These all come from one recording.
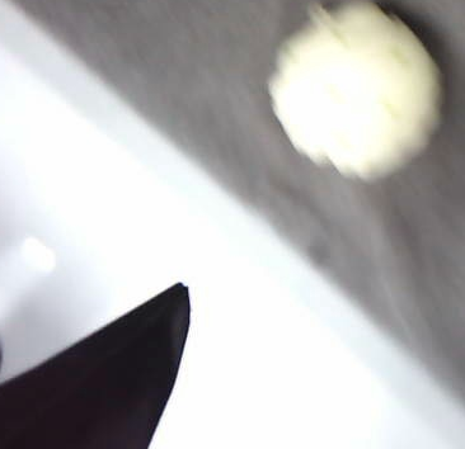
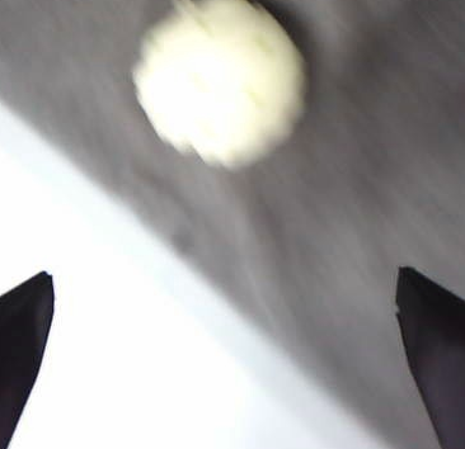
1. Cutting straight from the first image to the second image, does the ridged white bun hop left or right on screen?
Left
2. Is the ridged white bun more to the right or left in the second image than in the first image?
Left
